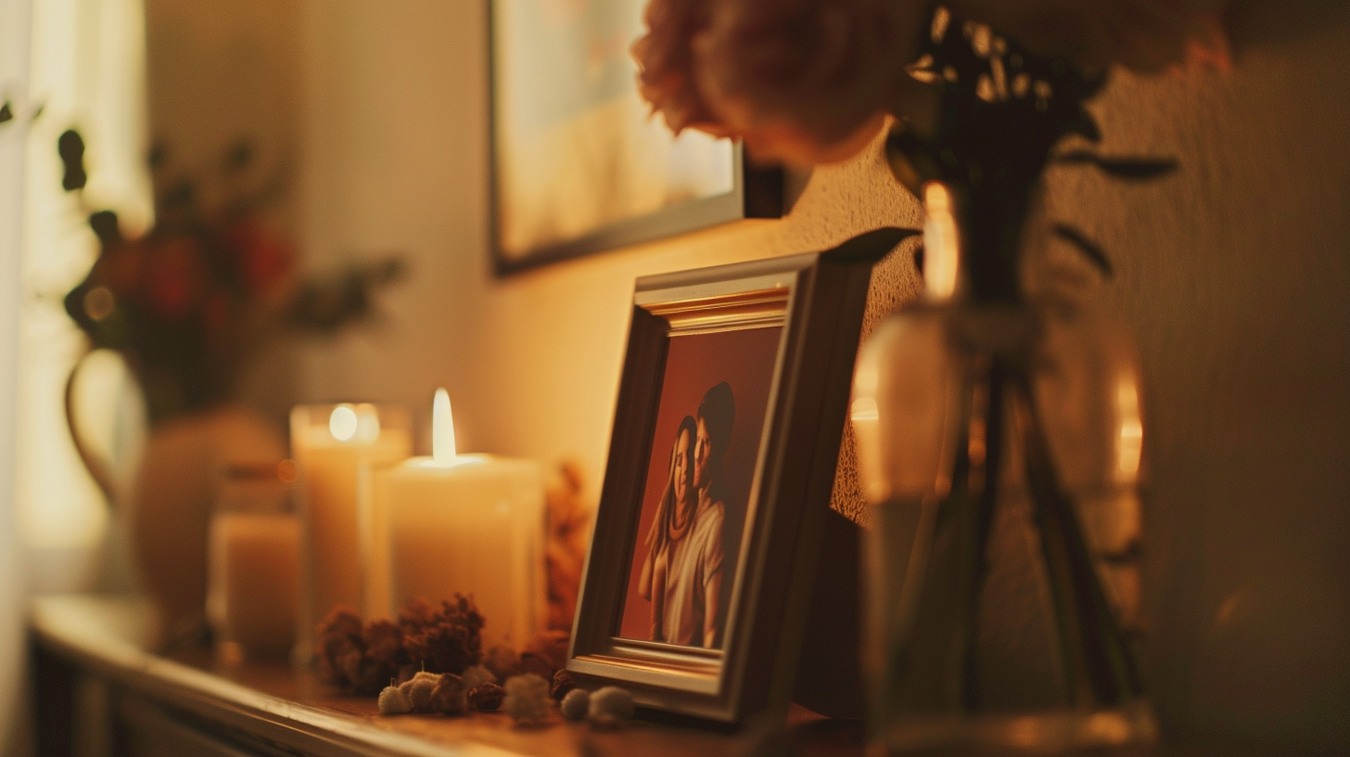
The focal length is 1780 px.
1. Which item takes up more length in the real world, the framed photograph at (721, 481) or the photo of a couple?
the framed photograph
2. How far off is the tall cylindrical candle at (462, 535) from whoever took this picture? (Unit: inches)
37.3 inches
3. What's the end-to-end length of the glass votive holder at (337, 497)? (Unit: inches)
6.2 inches
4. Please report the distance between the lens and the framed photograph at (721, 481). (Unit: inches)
31.7 inches
